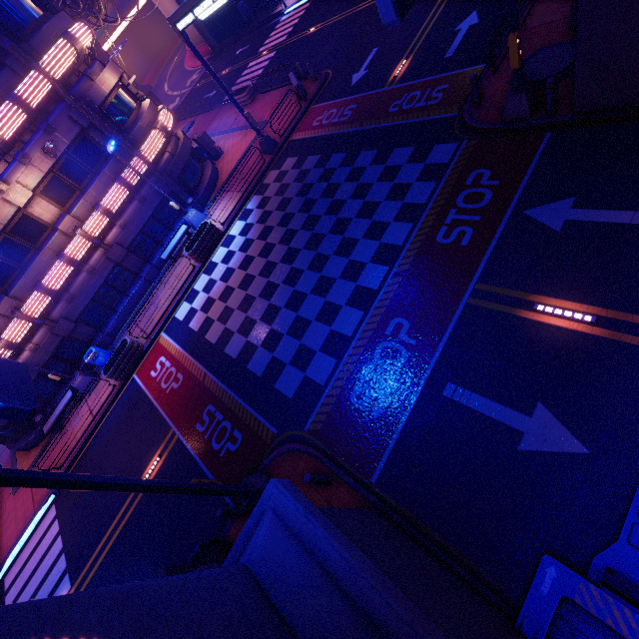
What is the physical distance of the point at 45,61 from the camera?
14070 millimetres

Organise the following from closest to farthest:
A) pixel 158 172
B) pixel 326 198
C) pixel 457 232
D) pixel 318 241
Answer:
pixel 457 232, pixel 318 241, pixel 326 198, pixel 158 172

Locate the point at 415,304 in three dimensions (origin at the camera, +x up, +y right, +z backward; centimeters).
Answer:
(47, 293, -972)

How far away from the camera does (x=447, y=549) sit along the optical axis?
6.72 metres

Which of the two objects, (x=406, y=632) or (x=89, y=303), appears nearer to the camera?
(x=406, y=632)

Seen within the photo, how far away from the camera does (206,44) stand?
42594mm

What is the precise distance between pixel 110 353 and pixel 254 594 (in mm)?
19071

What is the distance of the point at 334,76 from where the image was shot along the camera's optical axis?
19.8 meters

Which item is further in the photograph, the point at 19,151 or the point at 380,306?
the point at 19,151

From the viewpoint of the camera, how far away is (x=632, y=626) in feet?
15.8

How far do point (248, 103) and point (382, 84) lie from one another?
1398cm

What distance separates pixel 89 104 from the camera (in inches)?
624

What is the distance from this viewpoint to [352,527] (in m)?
5.66

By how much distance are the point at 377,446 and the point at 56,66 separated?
20.7 m

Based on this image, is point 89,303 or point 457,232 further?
point 89,303

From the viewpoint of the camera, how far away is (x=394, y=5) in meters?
5.48

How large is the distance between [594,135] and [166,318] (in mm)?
18899

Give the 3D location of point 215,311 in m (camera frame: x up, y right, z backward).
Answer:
(0.41, -5.06, -15.48)

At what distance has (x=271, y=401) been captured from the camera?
36.4 ft

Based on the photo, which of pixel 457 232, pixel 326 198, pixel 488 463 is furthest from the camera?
pixel 326 198

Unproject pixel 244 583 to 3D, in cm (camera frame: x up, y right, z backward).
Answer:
(-300, -86, -363)

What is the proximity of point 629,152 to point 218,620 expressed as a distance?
12673 mm

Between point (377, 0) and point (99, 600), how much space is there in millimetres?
8737
